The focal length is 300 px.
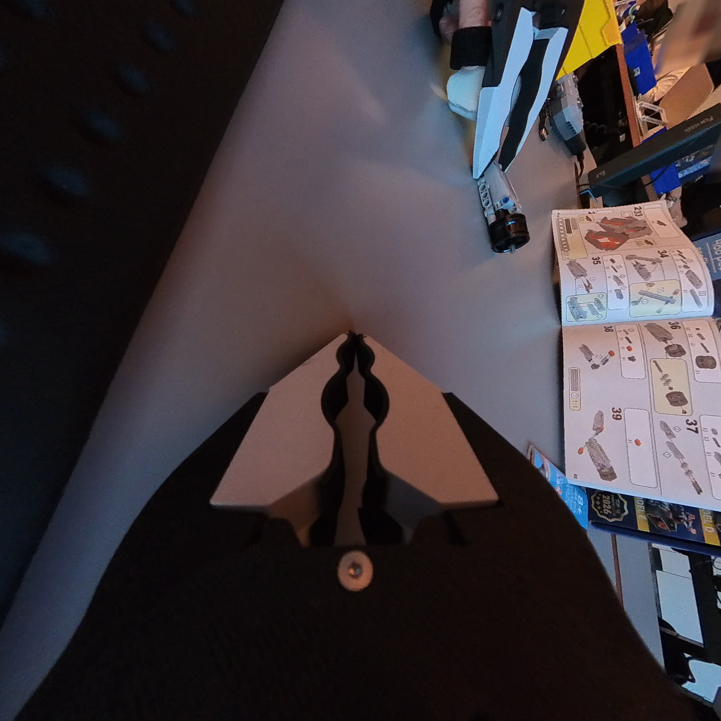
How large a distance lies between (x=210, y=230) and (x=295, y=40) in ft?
0.442

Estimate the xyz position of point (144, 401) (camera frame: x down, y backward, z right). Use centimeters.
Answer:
(1.3, -9.8, -7.0)

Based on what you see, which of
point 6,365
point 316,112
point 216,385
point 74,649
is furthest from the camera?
point 316,112

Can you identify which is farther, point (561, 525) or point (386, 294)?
point (386, 294)

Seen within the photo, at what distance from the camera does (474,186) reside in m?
0.278

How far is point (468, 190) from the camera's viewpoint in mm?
269

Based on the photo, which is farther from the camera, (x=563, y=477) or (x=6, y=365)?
(x=563, y=477)

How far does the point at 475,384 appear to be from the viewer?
0.225 meters

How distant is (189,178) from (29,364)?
0.077 meters

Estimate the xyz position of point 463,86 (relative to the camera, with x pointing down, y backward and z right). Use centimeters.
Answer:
(-22.4, -24.7, 8.4)

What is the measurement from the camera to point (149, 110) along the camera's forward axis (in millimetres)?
94

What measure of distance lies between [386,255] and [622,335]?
0.300 meters

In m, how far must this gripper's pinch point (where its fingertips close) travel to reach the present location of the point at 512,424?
0.173

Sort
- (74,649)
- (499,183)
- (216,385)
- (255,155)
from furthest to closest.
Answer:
(499,183) > (255,155) > (216,385) > (74,649)

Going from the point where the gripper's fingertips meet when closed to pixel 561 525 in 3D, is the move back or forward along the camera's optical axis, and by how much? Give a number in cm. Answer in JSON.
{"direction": "back", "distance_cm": 9.3}

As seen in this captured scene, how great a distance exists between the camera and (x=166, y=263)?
0.108m

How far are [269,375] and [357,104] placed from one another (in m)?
0.183

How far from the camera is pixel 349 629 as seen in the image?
4.4 centimetres

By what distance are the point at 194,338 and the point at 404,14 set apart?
321 mm

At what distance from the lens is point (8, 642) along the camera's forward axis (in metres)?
0.073

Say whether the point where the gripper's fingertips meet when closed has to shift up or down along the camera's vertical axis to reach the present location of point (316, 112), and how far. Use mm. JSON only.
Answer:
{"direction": "up", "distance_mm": 124}

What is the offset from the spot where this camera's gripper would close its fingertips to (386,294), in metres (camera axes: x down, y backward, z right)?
(-0.026, -0.027, 0.017)

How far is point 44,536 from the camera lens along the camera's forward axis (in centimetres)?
7.9

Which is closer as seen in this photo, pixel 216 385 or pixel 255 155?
pixel 216 385

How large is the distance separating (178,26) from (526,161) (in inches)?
16.31

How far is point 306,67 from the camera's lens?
0.168 metres

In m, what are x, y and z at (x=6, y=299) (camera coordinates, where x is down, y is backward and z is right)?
(-0.014, -0.069, -0.080)
